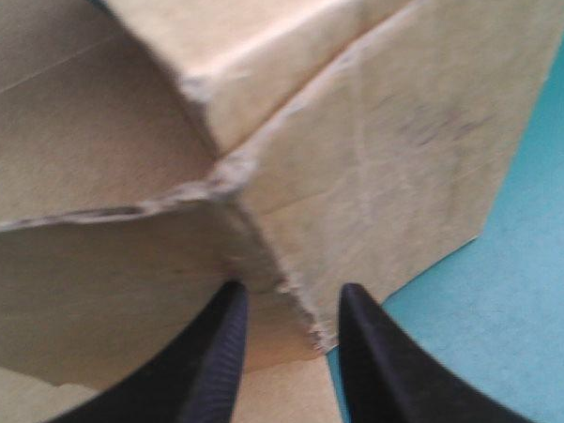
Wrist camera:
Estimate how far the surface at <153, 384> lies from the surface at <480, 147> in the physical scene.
131 millimeters.
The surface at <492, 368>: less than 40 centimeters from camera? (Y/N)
Y.
